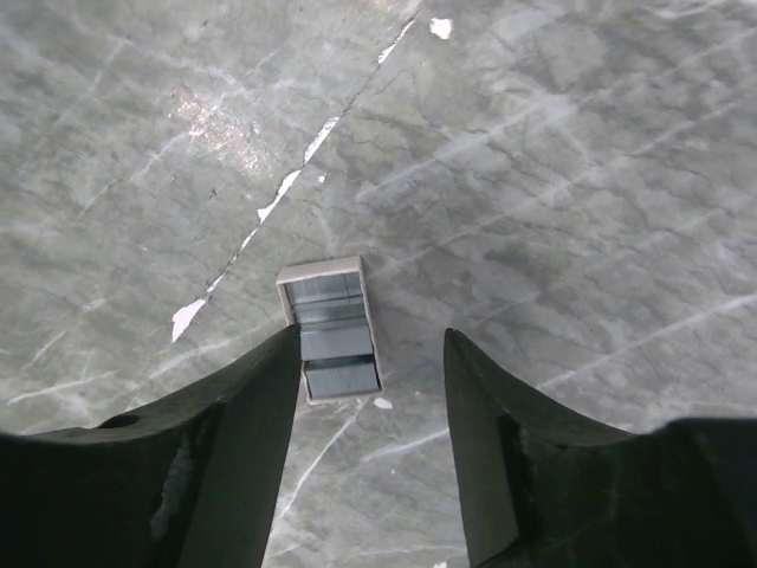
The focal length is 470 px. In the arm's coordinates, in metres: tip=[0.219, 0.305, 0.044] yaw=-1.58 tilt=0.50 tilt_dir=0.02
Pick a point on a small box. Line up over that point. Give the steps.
Small box: pixel (324, 298)
Spot straight below the gripper: (374, 303)
Error right in the picture ~ -0.018 m
Error up in the picture ~ 0.004 m
Picture right, in the arm's axes = (cos(yaw), sin(yaw)) = (cos(-1.58), sin(-1.58)) = (-0.009, -1.000)
Picture up, in the arm's axes = (-sin(yaw), cos(yaw)) = (1.000, -0.009)
Move = error right * picture right + error up * picture up = -0.018 * (-0.009, -1.000) + 0.004 * (1.000, -0.009) = (0.004, 0.018) m
New position = tip + move = (0.219, 0.305) + (0.004, 0.018) = (0.223, 0.323) m
Distance to move = sqrt(0.004**2 + 0.018**2) = 0.018 m
Lined up already (within 0.02 m)? 0.018 < 0.02, so yes
